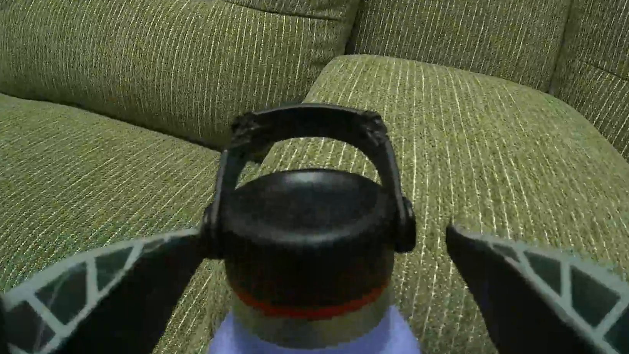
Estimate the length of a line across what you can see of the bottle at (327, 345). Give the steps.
Physical size ≈ 6.6 cm
Edges: (209, 345), (418, 345)
Size in the image = 418 - 209 = 209 px
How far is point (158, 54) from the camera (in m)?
0.459
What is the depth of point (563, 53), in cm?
49.5
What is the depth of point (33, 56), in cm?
49.8
